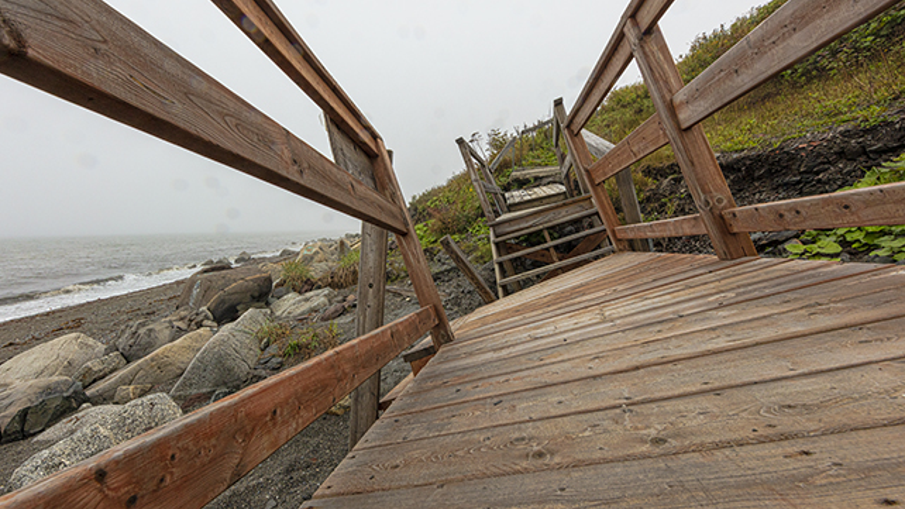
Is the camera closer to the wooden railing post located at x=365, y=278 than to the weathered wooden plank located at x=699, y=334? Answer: No.
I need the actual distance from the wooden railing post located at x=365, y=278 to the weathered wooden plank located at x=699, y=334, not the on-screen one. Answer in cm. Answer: 91.4 centimetres.
